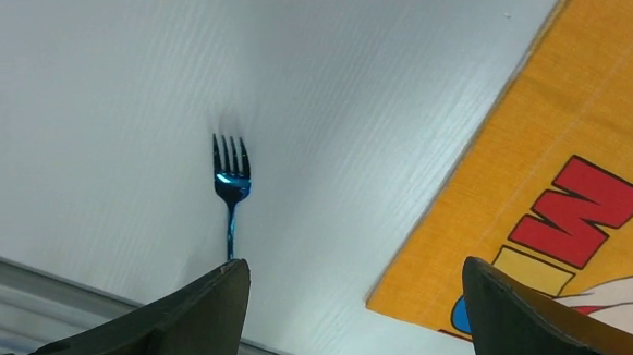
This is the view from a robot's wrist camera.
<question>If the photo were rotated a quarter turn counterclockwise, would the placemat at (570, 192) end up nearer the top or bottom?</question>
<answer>top</answer>
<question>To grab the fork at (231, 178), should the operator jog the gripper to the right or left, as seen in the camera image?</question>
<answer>left</answer>
